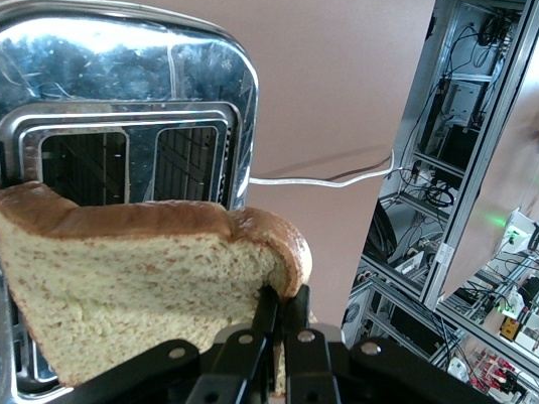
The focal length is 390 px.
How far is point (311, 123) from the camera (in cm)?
55.7
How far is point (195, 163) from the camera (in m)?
0.24
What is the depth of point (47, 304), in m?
0.16
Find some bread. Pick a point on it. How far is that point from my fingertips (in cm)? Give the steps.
Where the fingertips would meet: pixel (284, 305), depth ≈ 16.4 cm
Bread: pixel (110, 282), depth ≈ 15.1 cm
Ahead = object depth - fingertip depth = 15.1 - 16.4 = -1.3 cm
Right of the fingertips ≈ -6.7 cm
Down from the fingertips ≈ -1.3 cm
Straight-line distance = sqrt(ahead^2 + right^2 + down^2) = sqrt((-1.3)^2 + (-6.7)^2 + (-1.3)^2) = 6.9 cm
